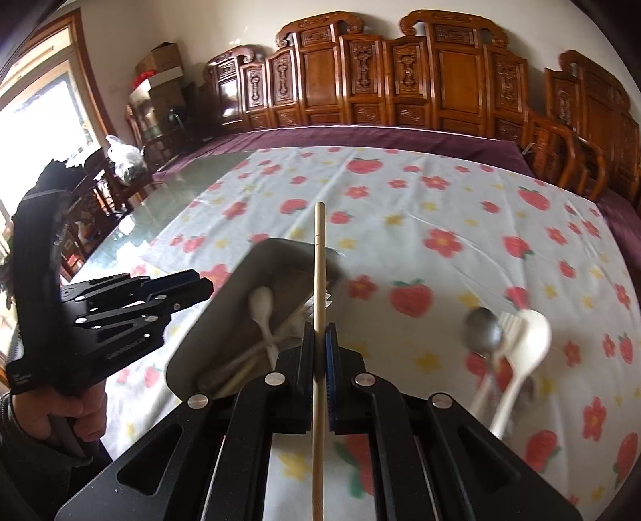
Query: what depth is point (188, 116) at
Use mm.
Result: Roughly 1383mm from the viewpoint.
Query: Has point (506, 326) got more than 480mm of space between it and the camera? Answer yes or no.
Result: No
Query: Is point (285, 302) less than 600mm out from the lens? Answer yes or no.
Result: Yes
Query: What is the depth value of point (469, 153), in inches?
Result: It's about 27.8in away.
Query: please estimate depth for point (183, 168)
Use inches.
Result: 31.9in or so.
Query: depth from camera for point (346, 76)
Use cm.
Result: I'd say 95.5cm.
